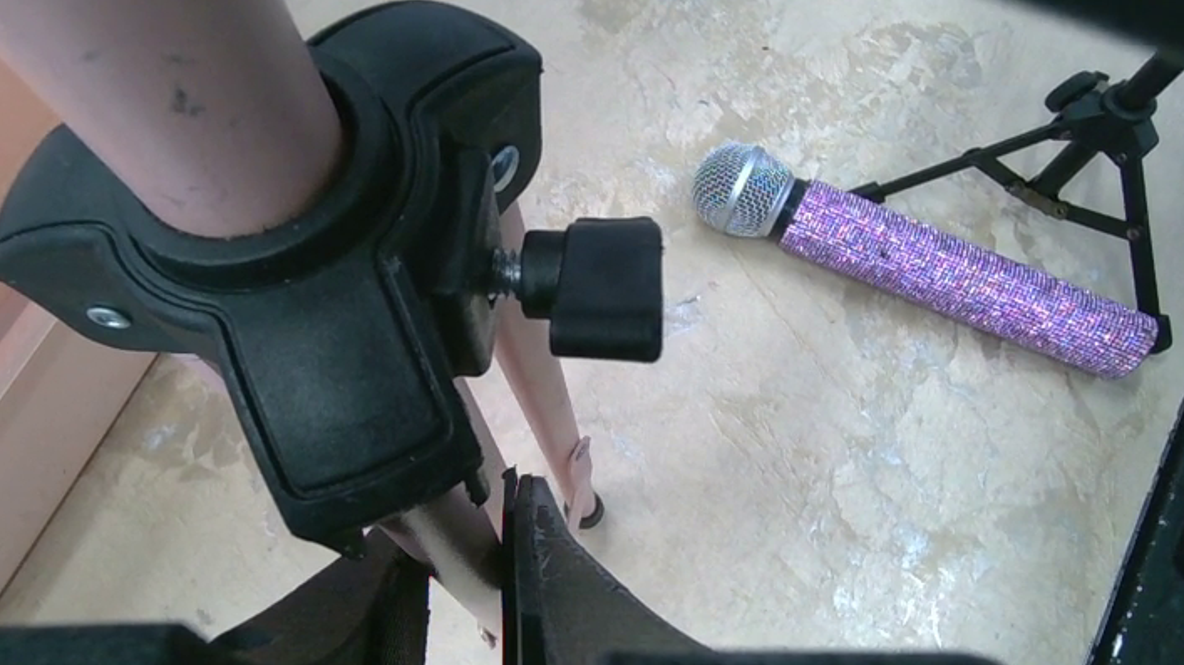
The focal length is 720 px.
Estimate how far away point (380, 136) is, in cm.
7.7
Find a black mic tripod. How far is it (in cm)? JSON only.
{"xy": [1104, 111], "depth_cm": 33.7}
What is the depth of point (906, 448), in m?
0.373
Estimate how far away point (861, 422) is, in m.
0.380
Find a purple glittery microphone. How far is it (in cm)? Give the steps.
Location: (843, 231)
Endpoints: (698, 171), (1139, 362)
Apparent size = √((1139 − 698)² + (362 − 171)²) = 481 px
Actual size ≈ 23.8 cm
Depth = focal length × actual size ÷ apparent size = 720 × 23.8 ÷ 481 = 35.6 cm
